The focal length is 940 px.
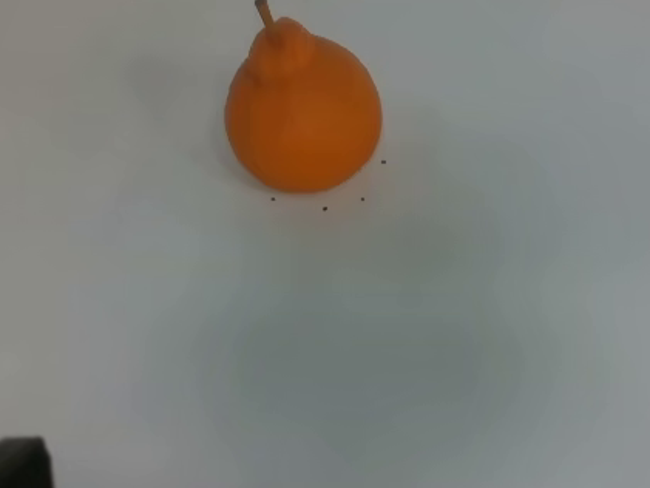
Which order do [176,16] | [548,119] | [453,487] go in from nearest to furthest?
[453,487]
[548,119]
[176,16]

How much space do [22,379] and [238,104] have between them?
167 millimetres

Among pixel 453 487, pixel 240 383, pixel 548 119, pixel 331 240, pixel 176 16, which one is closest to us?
pixel 453 487

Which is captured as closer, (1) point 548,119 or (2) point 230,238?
(2) point 230,238

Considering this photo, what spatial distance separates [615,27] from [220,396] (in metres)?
0.351

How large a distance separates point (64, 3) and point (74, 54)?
2.21 inches

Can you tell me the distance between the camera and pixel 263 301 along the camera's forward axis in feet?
1.502

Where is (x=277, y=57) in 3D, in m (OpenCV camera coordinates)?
(-0.023, -0.090, 0.458)

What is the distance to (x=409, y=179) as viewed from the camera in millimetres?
509

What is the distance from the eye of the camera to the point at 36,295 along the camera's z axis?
18.39 inches

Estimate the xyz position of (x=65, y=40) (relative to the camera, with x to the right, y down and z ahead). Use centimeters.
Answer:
(-16.1, -12.7, 60.1)

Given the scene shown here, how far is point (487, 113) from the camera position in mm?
541

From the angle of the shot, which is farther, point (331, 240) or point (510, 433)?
point (331, 240)

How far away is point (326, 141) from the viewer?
0.466 metres

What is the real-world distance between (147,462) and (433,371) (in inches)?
5.16

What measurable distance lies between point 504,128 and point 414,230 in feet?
0.309

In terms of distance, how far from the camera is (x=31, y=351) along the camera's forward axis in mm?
445

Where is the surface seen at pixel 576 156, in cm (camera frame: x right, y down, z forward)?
(13.9, -4.8, 51.5)

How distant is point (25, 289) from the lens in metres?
0.469

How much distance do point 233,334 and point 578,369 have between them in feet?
0.525

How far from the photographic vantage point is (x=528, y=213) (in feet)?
1.599

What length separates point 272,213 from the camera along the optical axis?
0.497 metres

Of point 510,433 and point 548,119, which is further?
point 548,119
